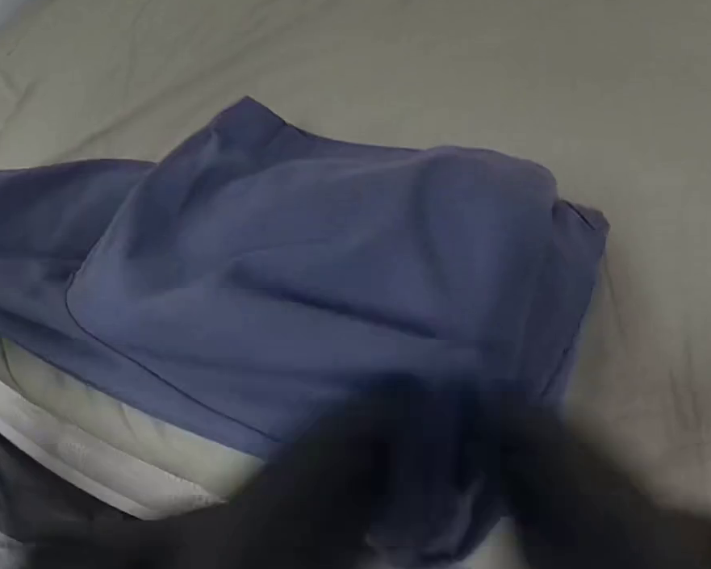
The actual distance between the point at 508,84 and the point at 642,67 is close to 9 centimeters.
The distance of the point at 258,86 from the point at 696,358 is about 31 centimeters.
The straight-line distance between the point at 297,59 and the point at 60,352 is 25 centimeters.
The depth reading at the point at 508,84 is 24 centimeters.
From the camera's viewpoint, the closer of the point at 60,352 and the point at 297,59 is the point at 60,352.
